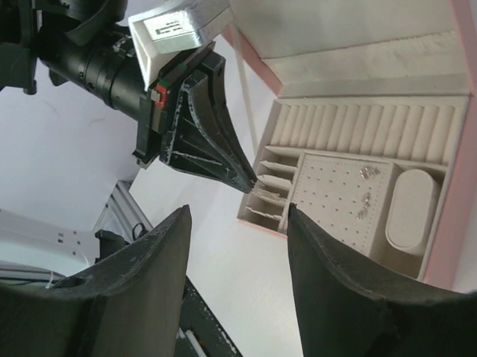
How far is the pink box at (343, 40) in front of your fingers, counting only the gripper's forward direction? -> about 22.7 centimetres
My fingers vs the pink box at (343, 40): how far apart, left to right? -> 10.1 centimetres right
